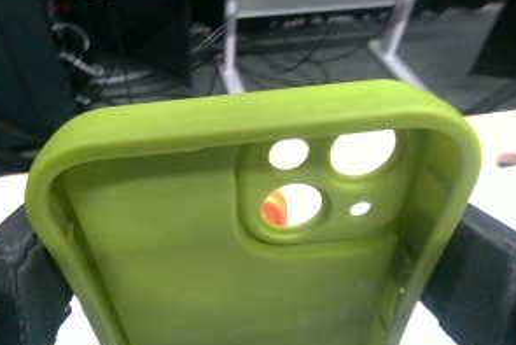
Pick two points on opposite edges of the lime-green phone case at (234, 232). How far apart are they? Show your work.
True size ≈ 7.6 cm
Opposite edges: (35, 232), (453, 232)
Apparent size = 453 - 35 = 418 px
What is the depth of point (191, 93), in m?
1.594
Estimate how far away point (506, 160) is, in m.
0.393
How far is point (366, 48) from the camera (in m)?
1.810
